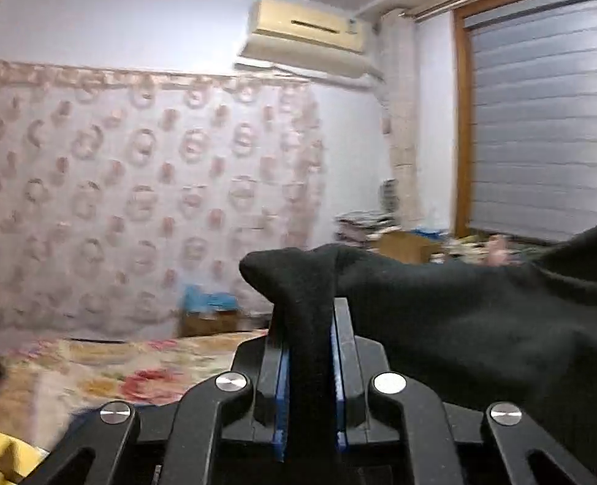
what is distance of the spot at column 385, row 115 to the camera
(Unit: metres) Roughly is fine. Answer in JSON.
Answer:
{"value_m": 2.8}
Work out which of the spot at column 16, row 255 and the spot at column 112, row 373 is closer to the camera. Answer in JSON.
Answer:
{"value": "spot at column 112, row 373"}
Report the depth value at the spot at column 55, row 252. (Unit: metres) Roughly is fine. Answer in JSON.
Answer:
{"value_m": 1.9}
Looking at this photo, what's the depth of the spot at column 37, row 183 (metres)? Roughly is fine. Answer in JSON.
Answer:
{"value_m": 1.8}
If I drew a straight line from the spot at column 55, row 252 to the spot at column 16, row 255, how long would it be (metres)? Roughly is fine. Answer in JSON.
Answer:
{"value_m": 0.3}
Q: distance between the spot at column 125, row 81 and the spot at column 385, row 115 (metres)? Roughly is fine. Answer in JSON.
Answer:
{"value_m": 1.9}
